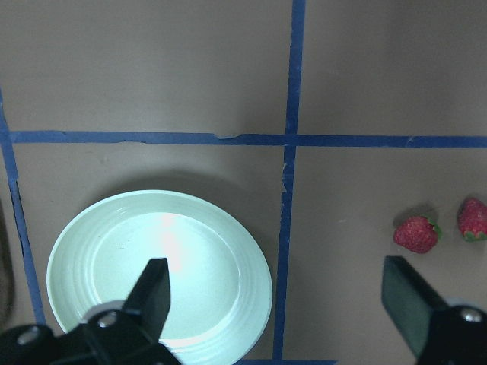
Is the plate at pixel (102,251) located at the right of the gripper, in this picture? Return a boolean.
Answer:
False
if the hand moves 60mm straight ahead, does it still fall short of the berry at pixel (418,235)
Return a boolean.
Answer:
True
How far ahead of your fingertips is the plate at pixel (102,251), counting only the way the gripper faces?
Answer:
Estimated 147mm.
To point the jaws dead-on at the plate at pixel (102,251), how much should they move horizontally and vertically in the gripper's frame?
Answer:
Go 146mm to the left and 56mm down.
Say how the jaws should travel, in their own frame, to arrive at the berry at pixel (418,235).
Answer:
It's 125mm to the right, 33mm down and 133mm forward.
